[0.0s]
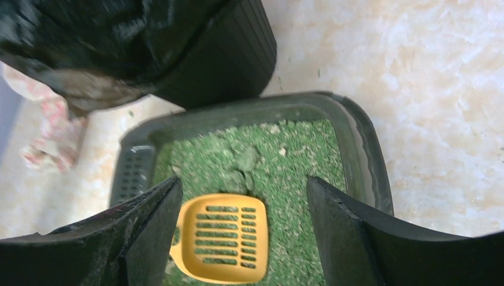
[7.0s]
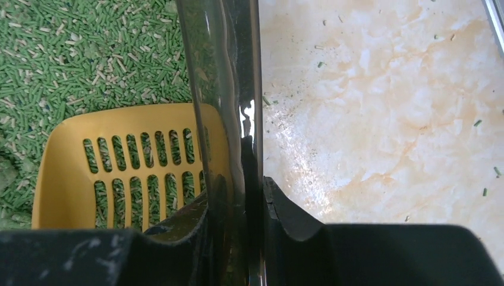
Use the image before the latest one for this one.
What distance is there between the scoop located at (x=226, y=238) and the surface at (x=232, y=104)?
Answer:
17.1 centimetres
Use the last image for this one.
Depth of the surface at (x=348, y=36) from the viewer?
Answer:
18.3 centimetres
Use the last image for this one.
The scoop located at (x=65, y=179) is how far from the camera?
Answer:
15.0 centimetres
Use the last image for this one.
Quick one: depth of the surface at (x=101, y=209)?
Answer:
16.1 centimetres
